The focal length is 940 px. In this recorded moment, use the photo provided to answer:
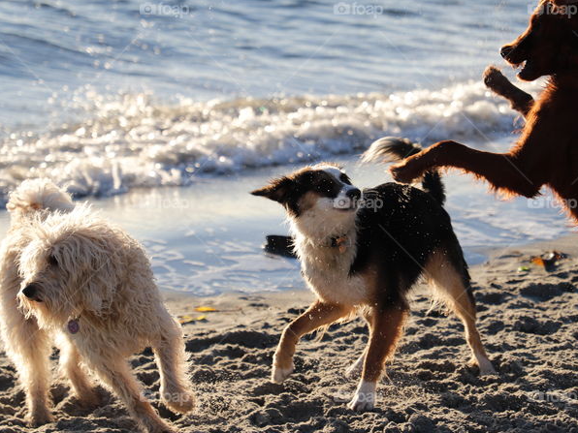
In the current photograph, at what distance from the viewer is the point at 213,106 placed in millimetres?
11993

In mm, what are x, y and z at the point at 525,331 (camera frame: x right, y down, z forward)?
(1519, 743, 5996)

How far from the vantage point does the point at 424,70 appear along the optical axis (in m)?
13.8

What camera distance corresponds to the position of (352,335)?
618 centimetres

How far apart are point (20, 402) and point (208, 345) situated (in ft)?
3.90

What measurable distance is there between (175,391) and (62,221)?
1.02 m

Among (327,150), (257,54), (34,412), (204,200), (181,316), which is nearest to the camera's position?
(34,412)

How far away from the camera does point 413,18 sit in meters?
16.0

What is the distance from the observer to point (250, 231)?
8106 mm

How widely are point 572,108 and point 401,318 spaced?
5.60 feet

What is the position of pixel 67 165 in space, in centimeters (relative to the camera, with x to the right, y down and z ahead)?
(-228, -53, 988)

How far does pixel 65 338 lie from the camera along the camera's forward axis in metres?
5.03

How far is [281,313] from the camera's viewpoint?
21.5 feet

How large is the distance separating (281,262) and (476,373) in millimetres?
2607

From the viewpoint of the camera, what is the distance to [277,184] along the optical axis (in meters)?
5.21

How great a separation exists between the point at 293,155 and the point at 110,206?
101 inches

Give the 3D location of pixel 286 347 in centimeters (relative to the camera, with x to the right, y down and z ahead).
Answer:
(-1, 73, 528)

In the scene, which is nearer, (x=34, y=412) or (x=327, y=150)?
(x=34, y=412)

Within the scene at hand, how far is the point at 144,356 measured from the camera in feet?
19.1

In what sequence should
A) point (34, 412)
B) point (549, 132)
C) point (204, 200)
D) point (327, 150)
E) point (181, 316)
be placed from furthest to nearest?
1. point (327, 150)
2. point (204, 200)
3. point (181, 316)
4. point (34, 412)
5. point (549, 132)

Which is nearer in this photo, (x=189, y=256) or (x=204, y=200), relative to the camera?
(x=189, y=256)

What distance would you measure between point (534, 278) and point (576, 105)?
3300 mm
